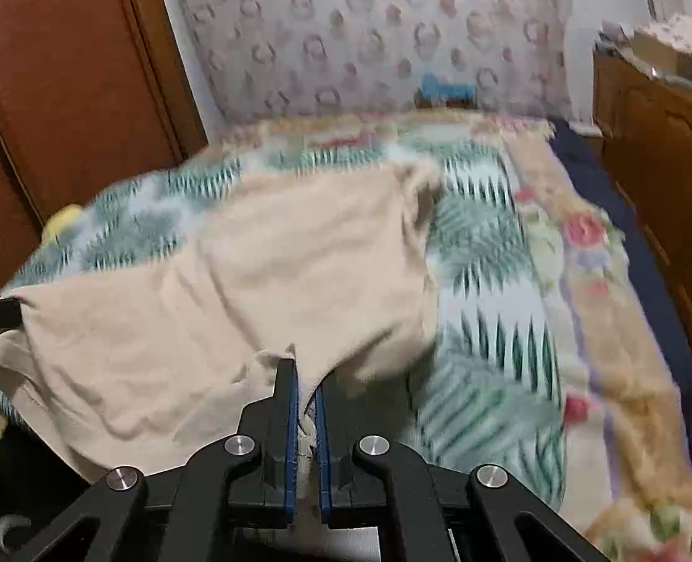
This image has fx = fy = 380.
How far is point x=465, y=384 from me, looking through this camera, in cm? Maybe 22.3 cm.
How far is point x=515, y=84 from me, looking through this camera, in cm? Maybe 176.1 cm.
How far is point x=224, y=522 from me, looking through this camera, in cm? Maybe 5.5 cm.
